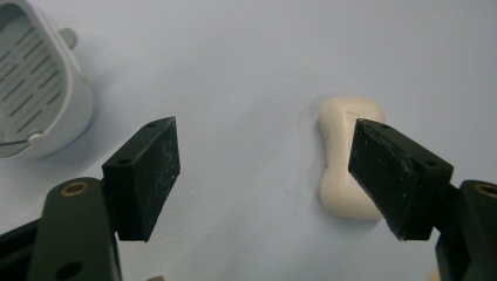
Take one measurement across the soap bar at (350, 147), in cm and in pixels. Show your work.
Physical size ≈ 8.9 cm
Endpoints: (348, 216), (352, 96)
Size in the image = √((352 - 348)² + (216 - 96)²) = 120 px
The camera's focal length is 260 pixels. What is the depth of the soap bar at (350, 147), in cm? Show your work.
Depth = focal length · physical size / size in the image = 260 · 8.9 / 120 = 19.3 cm
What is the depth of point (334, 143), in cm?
18.8
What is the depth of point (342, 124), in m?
0.187
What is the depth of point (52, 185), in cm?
19.8
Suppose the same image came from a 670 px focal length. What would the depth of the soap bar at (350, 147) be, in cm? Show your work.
Depth = focal length · physical size / size in the image = 670 · 8.9 / 120 = 49.7 cm
